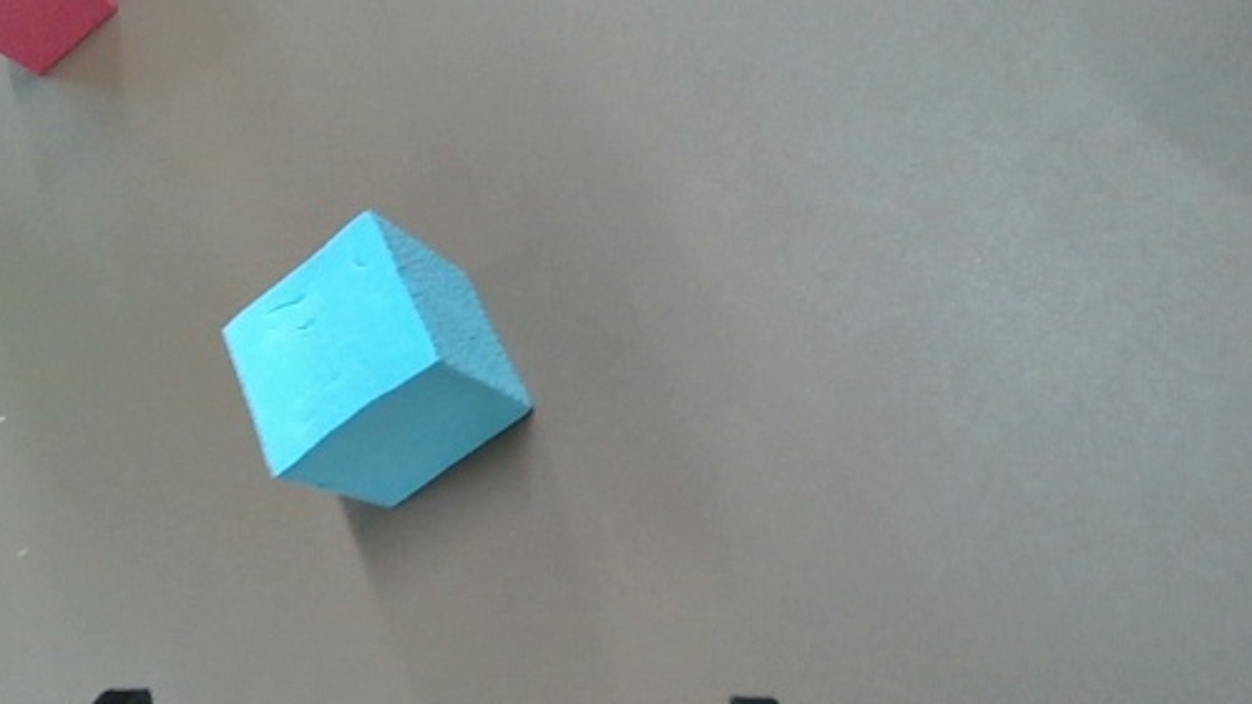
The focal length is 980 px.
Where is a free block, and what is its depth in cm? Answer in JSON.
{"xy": [370, 360], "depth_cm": 27.9}
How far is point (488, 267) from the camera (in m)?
0.34
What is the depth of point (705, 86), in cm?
32.4
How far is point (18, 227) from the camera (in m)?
0.48
